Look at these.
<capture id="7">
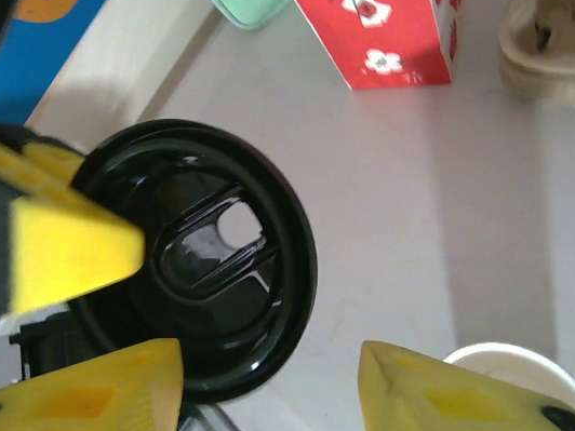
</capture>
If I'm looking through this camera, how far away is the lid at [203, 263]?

The camera depth at the lid at [203, 263] is 13.7 centimeters.

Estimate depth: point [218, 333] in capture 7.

From where the picture was taken, point [218, 333] in capture 7 is about 13.5 centimeters away.

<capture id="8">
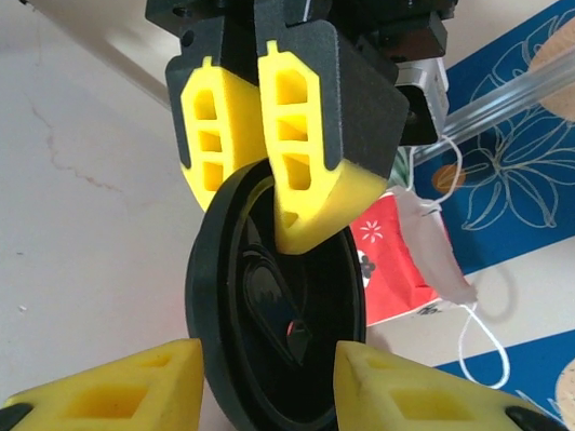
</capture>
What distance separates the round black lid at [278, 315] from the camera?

The round black lid at [278, 315] appears at a camera distance of 13.6 centimeters.

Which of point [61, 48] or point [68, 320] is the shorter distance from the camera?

Looking at point [61, 48] and point [68, 320], what sits nearer the lens is point [68, 320].

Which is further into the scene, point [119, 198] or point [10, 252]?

Measured from the camera, the farther of point [119, 198] and point [10, 252] is point [119, 198].

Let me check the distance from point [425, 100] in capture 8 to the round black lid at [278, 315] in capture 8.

Taking depth into account, point [425, 100] in capture 8 and the round black lid at [278, 315] in capture 8 are 11.9 centimeters apart.

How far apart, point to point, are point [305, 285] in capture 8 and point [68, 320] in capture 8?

Between point [305, 285] in capture 8 and point [68, 320] in capture 8, the distance is 29.8 centimeters.

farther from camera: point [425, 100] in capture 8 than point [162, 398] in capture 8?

yep

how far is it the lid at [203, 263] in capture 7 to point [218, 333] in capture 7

The straight-line distance between the lid at [203, 263] in capture 7 and point [218, 333] in capture 7 is 2.3 centimeters.

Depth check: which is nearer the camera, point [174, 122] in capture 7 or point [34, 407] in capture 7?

Between point [174, 122] in capture 7 and point [34, 407] in capture 7, the one that comes first in depth is point [34, 407] in capture 7.

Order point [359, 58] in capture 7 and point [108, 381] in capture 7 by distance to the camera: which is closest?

Comparing how far point [359, 58] in capture 7 and point [108, 381] in capture 7 are from the camera, the nearer is point [108, 381] in capture 7.

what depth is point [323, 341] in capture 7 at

Measured from the camera, point [323, 341] in capture 7 is 40.8 centimeters away.

